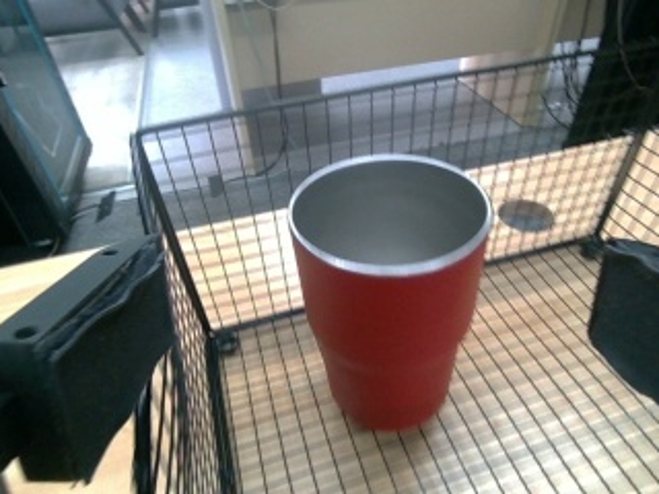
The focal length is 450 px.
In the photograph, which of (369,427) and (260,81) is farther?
(260,81)

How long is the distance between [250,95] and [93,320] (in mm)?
1554

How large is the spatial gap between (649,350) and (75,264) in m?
0.422

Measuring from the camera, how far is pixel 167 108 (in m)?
2.147

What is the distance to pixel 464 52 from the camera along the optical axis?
163.8cm

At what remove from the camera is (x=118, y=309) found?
0.233ft

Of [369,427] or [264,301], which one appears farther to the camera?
[264,301]

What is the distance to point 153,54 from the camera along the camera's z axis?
273.6 cm

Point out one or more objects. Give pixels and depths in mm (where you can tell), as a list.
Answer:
- black wire basket (237, 132)
- small dark disc (526, 215): 406 mm
- red metal cup (382, 248): 249 mm

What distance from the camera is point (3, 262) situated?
1.241 m

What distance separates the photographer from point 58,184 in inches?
57.08

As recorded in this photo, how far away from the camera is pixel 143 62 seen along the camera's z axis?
8.668ft

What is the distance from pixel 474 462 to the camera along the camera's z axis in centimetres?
24.5

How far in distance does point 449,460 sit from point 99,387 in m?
0.228

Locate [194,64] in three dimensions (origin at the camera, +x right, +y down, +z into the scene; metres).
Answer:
(-0.777, -1.050, 2.574)

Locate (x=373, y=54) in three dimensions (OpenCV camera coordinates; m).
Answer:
(0.153, -0.663, 1.535)

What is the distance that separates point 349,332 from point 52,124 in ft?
5.439

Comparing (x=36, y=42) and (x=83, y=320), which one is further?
(x=36, y=42)
